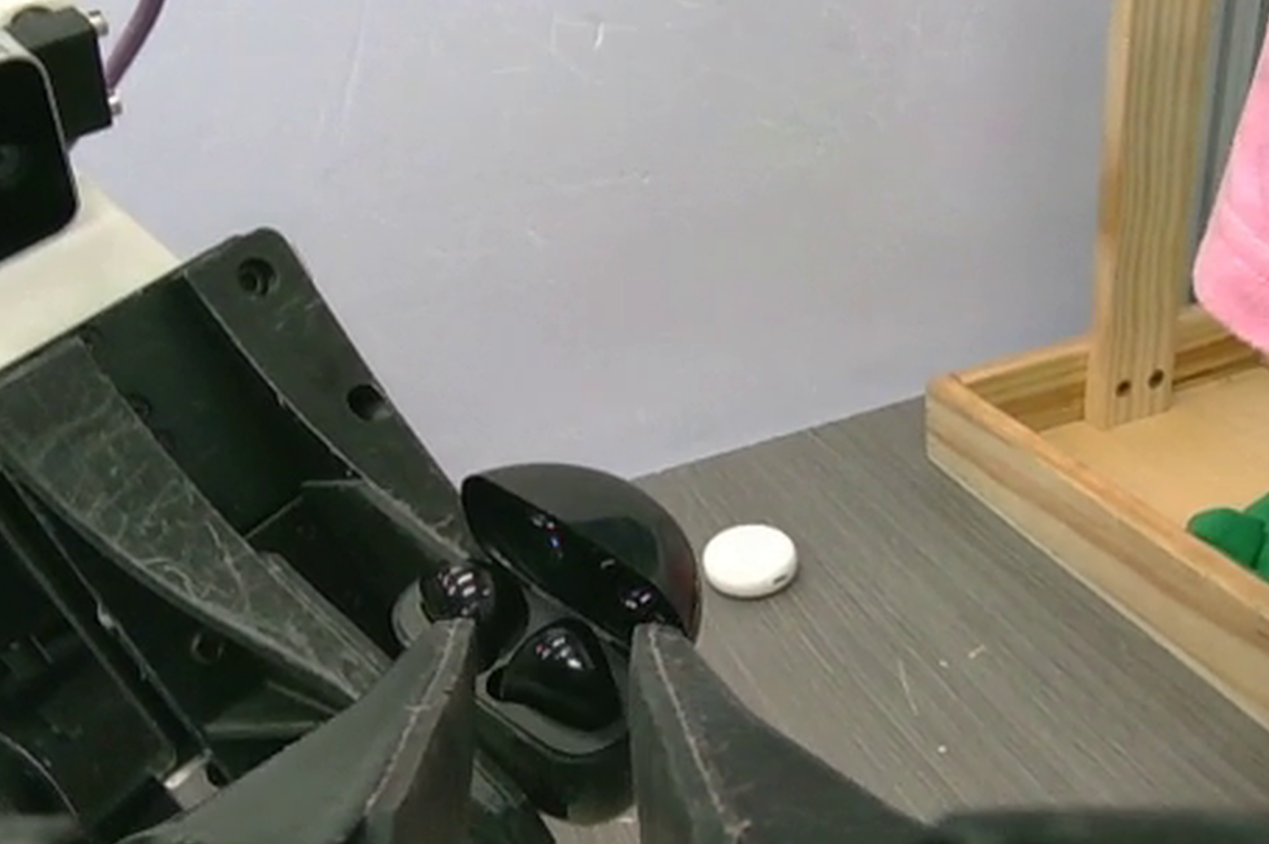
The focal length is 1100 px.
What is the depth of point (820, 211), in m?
0.707
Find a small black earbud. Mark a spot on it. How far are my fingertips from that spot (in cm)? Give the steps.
Where the fingertips would meet: at (550, 647), depth ≈ 14.9 cm
Small black earbud: at (560, 677), depth ≈ 15.2 cm
Ahead = object depth - fingertip depth = 15.2 - 14.9 = 0.3 cm
Right of the fingertips ≈ 0.1 cm
Down from the fingertips ≈ 0.5 cm
Total distance = sqrt(ahead^2 + right^2 + down^2) = sqrt(0.3^2 + 0.1^2 + 0.5^2) = 0.6 cm
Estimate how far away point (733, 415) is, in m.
0.759
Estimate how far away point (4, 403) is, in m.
0.183
